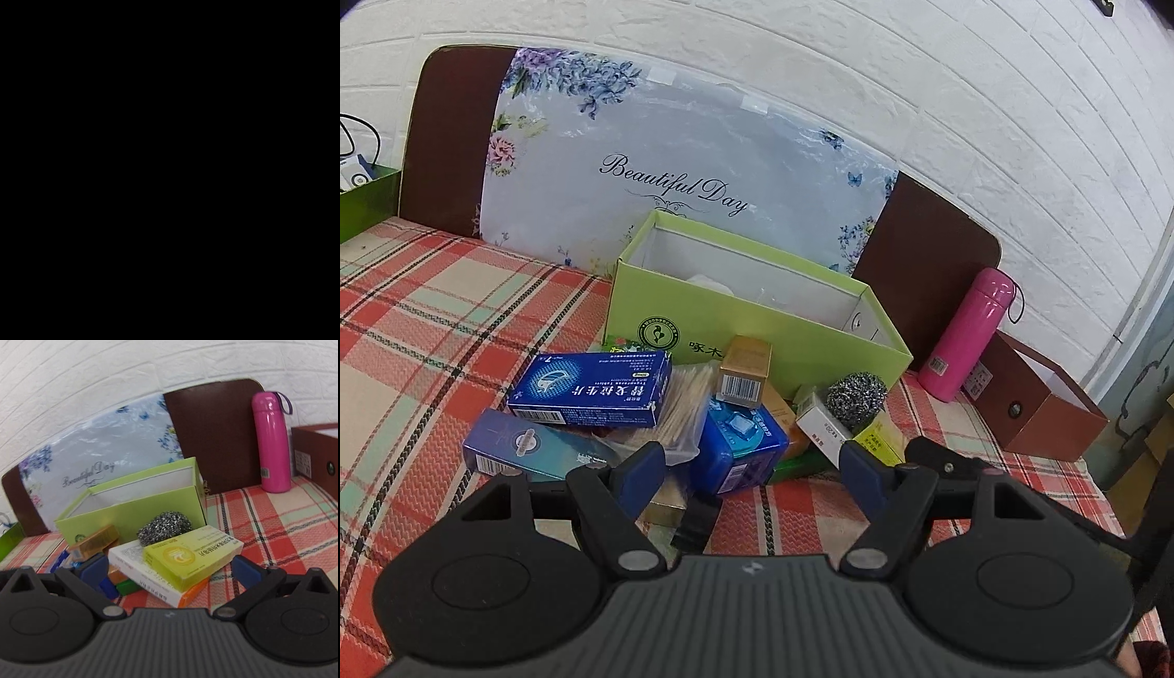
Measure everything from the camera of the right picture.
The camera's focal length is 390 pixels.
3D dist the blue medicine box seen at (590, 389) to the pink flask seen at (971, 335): 0.464 m
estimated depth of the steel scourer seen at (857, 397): 0.305 m
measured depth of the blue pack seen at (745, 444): 0.234 m
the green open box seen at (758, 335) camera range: 0.324 m
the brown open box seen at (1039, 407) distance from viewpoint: 0.410 m
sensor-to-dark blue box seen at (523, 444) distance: 0.202 m
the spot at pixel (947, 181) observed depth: 0.431 m
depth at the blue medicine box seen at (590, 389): 0.235 m
